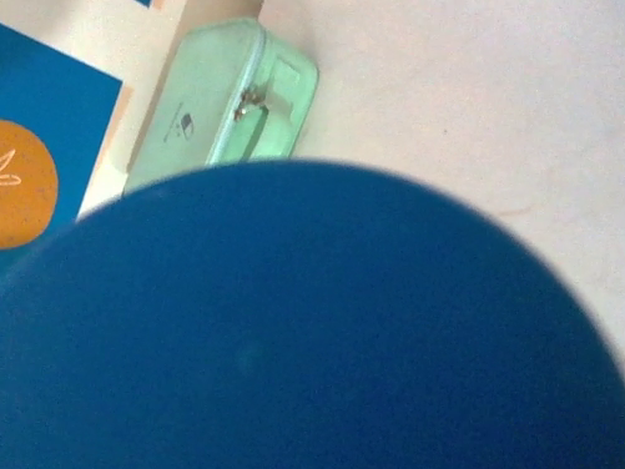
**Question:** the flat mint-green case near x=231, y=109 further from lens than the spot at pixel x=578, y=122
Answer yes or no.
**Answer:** Yes

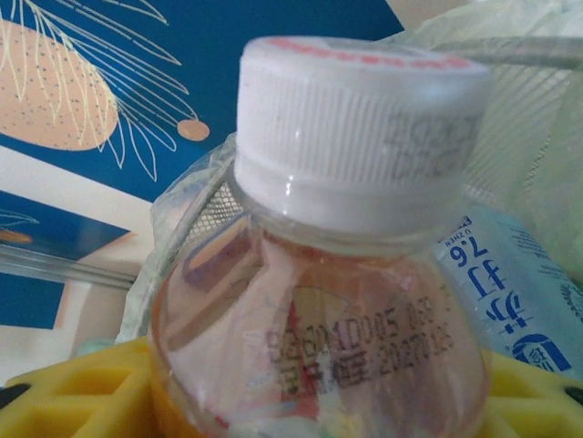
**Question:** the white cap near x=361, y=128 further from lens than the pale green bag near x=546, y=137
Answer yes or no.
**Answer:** No

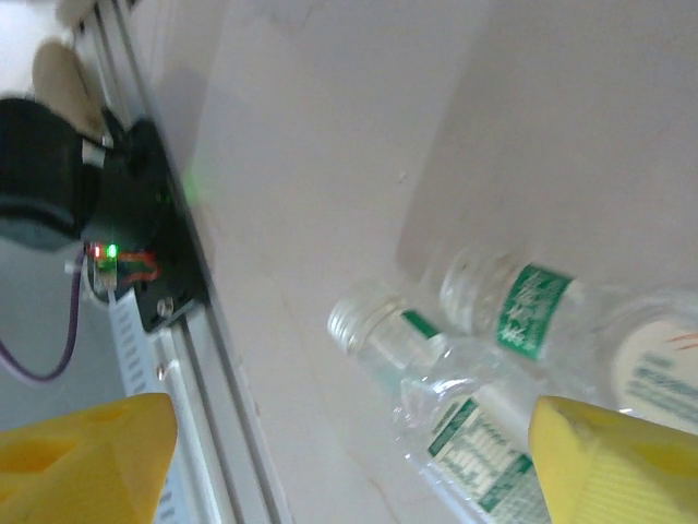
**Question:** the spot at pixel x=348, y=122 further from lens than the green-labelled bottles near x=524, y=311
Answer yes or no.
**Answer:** Yes

